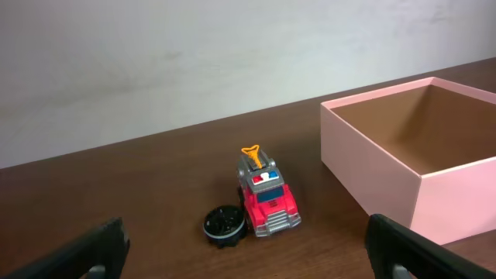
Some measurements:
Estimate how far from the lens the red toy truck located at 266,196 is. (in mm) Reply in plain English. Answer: Relative to the camera, the red toy truck located at 266,196 sits at a depth of 286 millimeters.
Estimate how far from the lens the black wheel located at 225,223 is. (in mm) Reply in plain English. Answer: Relative to the camera, the black wheel located at 225,223 sits at a depth of 305 millimeters.
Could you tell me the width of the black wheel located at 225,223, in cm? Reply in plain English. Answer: Edge to edge, the black wheel located at 225,223 spans 5.2 centimeters.
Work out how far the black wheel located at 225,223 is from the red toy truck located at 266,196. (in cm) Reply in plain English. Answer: distance from the black wheel located at 225,223 to the red toy truck located at 266,196 is roughly 6.4 centimeters
